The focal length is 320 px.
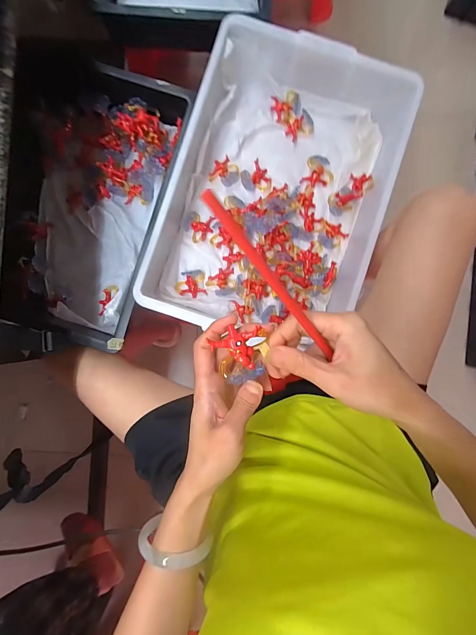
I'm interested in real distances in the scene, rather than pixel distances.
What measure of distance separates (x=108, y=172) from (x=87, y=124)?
0.327 feet

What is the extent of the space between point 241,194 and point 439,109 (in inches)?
43.48

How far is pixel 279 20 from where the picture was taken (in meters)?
1.20

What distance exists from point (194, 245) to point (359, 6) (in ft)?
4.20

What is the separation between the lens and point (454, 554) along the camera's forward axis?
0.20 metres

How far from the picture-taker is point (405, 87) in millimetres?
513

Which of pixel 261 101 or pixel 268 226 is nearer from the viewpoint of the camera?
pixel 268 226

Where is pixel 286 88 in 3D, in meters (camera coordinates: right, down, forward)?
(0.091, -0.432, 0.594)

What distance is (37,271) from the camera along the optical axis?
582 mm

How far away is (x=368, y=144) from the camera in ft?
1.88

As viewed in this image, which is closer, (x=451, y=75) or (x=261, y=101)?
(x=261, y=101)

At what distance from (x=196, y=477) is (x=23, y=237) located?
0.57 m

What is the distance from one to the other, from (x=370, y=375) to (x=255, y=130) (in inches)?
21.77

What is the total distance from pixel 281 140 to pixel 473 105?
3.342 feet

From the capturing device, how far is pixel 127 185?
1.946ft

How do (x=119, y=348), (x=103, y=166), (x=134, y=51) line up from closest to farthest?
(x=119, y=348) → (x=103, y=166) → (x=134, y=51)

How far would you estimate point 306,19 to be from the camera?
1193mm

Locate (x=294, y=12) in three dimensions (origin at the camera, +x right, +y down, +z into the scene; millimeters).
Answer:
(212, -1140, 1181)

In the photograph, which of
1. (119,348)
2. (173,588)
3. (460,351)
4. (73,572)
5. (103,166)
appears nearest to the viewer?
(173,588)

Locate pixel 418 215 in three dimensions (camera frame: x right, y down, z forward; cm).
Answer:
(24.3, -13.7, 42.5)

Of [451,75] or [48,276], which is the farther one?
[451,75]

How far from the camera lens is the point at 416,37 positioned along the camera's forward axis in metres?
1.20

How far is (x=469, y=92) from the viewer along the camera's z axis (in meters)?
1.15
